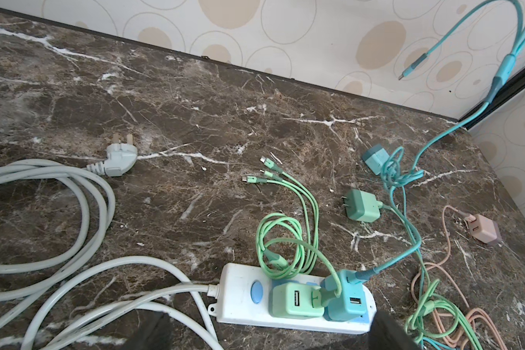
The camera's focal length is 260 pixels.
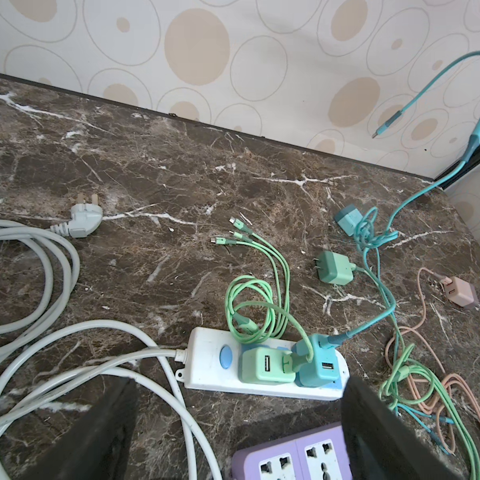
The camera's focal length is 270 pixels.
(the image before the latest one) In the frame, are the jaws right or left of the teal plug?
Left.
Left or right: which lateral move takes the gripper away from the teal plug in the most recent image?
Left.
